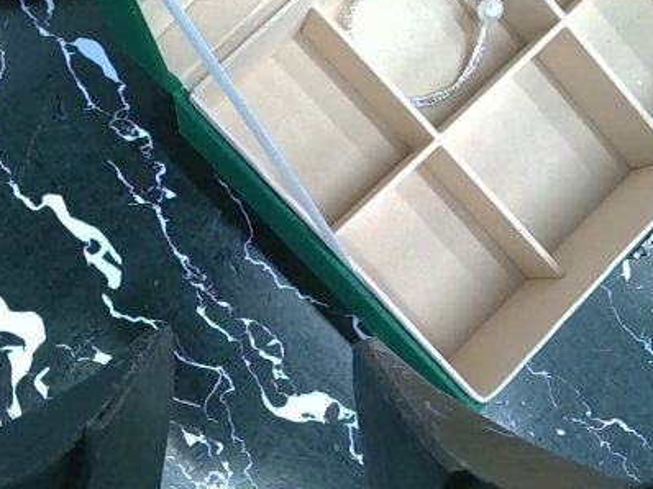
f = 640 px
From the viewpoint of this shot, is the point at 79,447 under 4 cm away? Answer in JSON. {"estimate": false}
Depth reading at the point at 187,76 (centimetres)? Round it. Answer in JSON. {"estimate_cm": 24}
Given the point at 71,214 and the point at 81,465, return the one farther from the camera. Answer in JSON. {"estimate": "point at 71,214"}
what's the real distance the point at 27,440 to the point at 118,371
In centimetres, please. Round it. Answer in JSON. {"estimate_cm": 3}
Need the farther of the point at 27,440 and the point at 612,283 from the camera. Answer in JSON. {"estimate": "point at 612,283"}
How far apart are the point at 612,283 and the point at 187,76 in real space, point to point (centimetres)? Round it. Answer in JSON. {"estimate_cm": 23}
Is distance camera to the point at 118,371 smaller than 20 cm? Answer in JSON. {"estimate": true}
